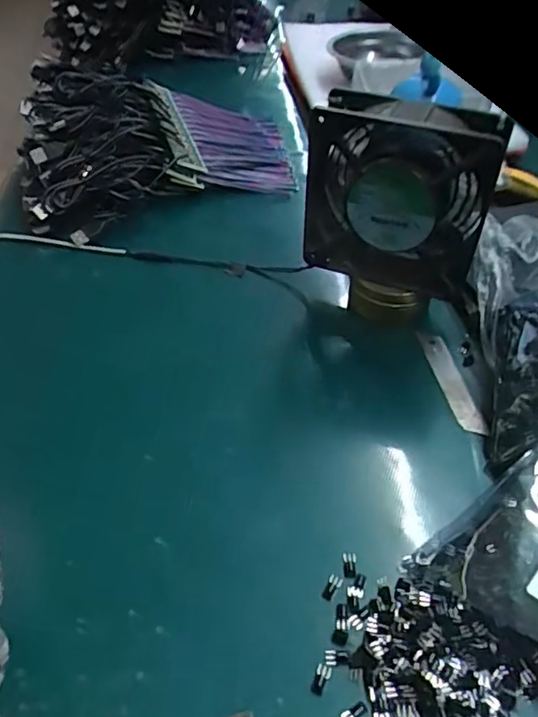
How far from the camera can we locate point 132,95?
1.825 feet

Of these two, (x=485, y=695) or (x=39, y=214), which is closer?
(x=485, y=695)

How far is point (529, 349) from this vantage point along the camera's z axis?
0.341 metres

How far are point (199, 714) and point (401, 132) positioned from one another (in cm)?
32.8

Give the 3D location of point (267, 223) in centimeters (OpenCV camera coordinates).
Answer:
(-0.1, -12.8, 53.4)

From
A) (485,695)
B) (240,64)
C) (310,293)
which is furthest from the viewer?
(240,64)

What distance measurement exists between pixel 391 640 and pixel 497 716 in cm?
5.2

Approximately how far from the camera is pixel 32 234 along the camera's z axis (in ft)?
1.657

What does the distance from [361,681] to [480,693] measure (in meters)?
0.053

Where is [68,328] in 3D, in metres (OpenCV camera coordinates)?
(-0.198, -0.030, 0.556)

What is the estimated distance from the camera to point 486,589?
0.908 ft

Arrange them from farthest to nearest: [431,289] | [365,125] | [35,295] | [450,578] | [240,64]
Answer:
[240,64], [35,295], [431,289], [365,125], [450,578]

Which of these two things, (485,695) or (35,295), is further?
(35,295)

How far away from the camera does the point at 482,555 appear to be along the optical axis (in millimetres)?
286

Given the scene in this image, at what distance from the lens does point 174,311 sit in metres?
0.524

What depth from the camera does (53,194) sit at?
0.491 meters

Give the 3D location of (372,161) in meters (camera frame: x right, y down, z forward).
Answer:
(0.066, -0.124, 0.357)

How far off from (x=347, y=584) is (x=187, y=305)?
29.9 cm

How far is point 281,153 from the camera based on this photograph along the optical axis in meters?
0.602

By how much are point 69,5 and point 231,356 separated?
0.575 meters

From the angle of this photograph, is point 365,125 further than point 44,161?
No

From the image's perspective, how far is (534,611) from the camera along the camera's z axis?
24.2 centimetres

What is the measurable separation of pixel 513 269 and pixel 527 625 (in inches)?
9.65
